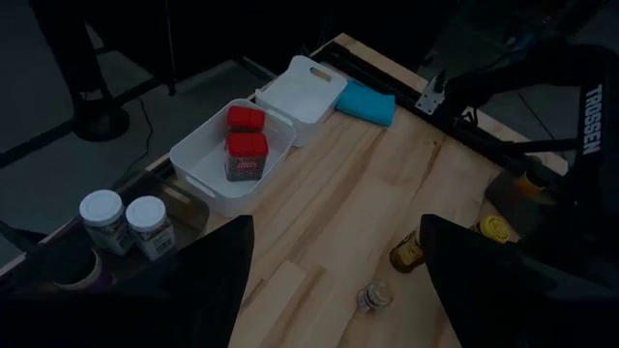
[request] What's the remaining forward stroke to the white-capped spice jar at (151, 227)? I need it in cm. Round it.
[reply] 24 centimeters in the pointing direction.
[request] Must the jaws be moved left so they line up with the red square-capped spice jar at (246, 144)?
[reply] yes
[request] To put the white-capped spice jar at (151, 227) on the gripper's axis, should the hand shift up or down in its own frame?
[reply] To aim directly at the white-capped spice jar at (151, 227), the end effector must shift, in its own frame, down.
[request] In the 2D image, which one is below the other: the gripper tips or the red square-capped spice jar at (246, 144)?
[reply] In the 2D image, the gripper tips are below the red square-capped spice jar at (246, 144).
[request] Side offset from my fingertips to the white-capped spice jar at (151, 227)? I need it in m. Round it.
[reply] Looks like 0.21 meters to the left.
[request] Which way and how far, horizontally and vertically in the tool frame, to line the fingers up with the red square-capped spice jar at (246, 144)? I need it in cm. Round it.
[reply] Shift 12 centimeters to the left and 7 centimeters down.
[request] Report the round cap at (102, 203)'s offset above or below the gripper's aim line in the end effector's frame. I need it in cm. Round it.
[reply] The up/down offset of the round cap at (102, 203) from the tool axis, in the gripper frame, is 11 centimeters down.
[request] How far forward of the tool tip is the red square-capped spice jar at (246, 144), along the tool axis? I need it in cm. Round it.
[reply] 41 centimeters or so.
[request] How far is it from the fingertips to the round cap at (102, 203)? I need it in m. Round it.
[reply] I'd put it at 0.38 meters.
